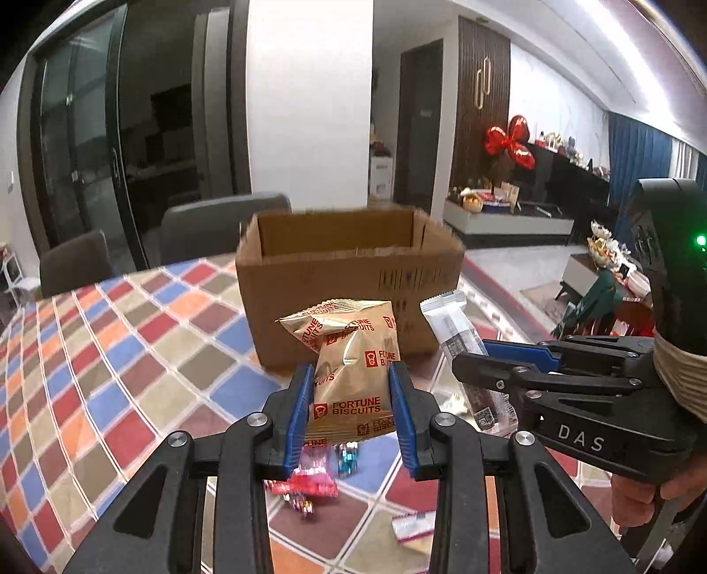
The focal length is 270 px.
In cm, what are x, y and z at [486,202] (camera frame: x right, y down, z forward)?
(117.5, -84.0, 202.1)

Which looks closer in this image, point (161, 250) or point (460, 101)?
point (161, 250)

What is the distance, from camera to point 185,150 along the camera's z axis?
8.202ft

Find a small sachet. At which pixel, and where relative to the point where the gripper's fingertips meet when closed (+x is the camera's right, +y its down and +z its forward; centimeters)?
(412, 528), offset (5.4, 16.0, 3.6)

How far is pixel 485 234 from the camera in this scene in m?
2.207

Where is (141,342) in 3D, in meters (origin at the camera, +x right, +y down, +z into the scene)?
(-0.336, 0.068, 0.339)

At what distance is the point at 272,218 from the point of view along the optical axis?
34.7 cm

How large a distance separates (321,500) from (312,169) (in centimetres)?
130.8

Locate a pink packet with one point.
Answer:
(305, 481)

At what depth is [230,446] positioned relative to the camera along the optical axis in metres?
0.062

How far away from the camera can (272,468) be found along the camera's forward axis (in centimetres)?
6.3

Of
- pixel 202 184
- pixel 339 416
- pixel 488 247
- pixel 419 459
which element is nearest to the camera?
pixel 419 459

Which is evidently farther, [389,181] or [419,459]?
[389,181]

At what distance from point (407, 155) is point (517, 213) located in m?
1.583

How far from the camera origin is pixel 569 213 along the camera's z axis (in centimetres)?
252.9

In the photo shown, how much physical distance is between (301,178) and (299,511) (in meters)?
1.309

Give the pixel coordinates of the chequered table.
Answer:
(110, 353)

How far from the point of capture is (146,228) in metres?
2.602

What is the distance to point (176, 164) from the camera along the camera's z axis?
236.0 cm

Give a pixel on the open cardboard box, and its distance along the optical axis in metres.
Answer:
[349,287], 0.260 metres

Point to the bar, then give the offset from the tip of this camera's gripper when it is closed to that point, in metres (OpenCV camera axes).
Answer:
(459, 336), offset (0.066, -0.013, 0.023)

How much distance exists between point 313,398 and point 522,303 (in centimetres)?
196.9
